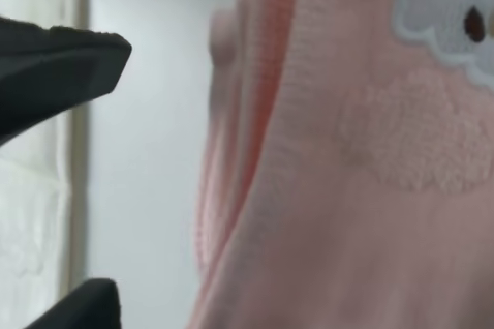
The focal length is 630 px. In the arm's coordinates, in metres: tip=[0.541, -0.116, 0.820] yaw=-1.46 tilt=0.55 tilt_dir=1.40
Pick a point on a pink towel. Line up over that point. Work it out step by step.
Pink towel: pixel (426, 131)
Going straight down, the gripper lands at: (395, 228)
Offset right in the image: about 0.006 m
Offset up in the image: about 0.024 m
Image right, in the arm's axes = (cos(yaw), sin(yaw)) = (cos(-1.46), sin(-1.46)) = (0.111, -0.994)
Image up, in the arm's axes = (-sin(yaw), cos(yaw)) = (0.994, 0.111)
Move = offset right * image right + offset up * image up = 0.006 * (0.111, -0.994) + 0.024 * (0.994, 0.111) = (0.025, -0.003) m
New position = tip + move = (0.541, -0.116) + (0.025, -0.003) = (0.566, -0.119) m
Distance to move = sqrt(0.025^2 + (-0.003)^2) = 0.025 m
Already lined up (within 0.02 m)? 0.025 >= 0.02, so no
